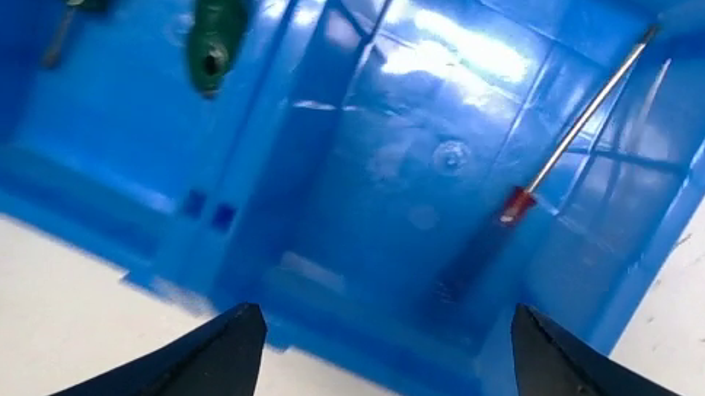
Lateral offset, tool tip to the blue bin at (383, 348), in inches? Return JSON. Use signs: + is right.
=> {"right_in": -0.3}
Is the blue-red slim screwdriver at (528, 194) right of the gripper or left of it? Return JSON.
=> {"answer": "right"}
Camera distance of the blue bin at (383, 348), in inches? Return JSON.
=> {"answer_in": 11.2}
